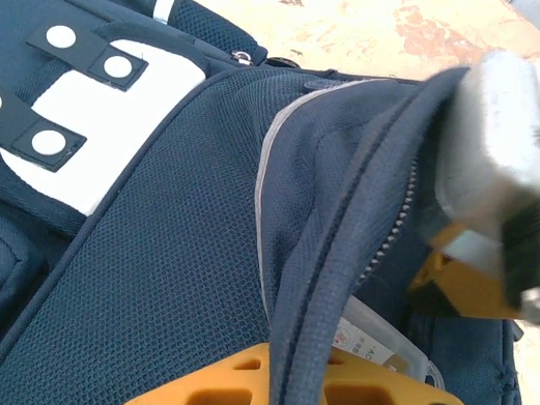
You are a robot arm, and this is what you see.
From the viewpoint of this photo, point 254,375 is 7 cm away.
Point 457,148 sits 7 cm from the camera.
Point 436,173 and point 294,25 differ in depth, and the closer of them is point 436,173.
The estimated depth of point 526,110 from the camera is 6 cm.
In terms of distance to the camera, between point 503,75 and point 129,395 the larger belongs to point 129,395.
